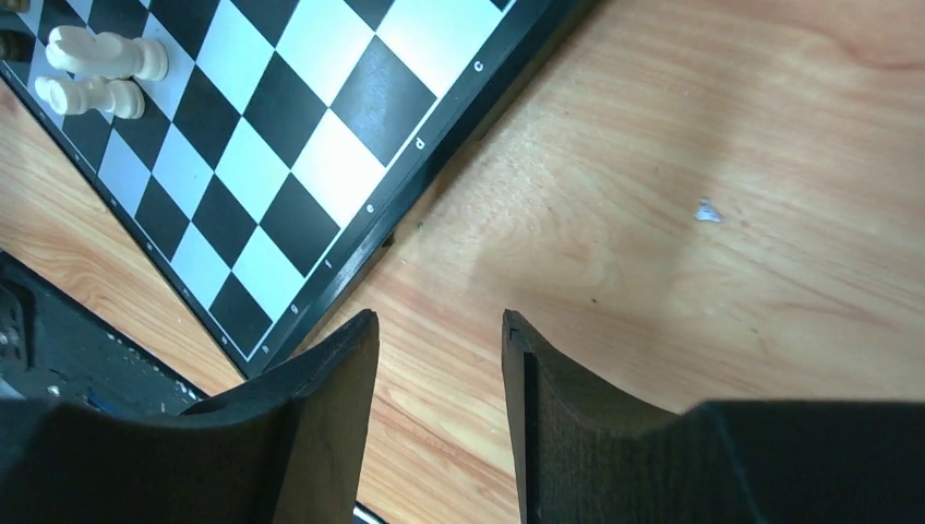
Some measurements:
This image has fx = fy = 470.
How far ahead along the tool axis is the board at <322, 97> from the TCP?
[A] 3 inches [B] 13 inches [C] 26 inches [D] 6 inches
[A]

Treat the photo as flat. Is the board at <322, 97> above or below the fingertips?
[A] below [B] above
[B]

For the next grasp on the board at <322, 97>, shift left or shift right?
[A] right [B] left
[B]

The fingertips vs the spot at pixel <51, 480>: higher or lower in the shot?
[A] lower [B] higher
[B]

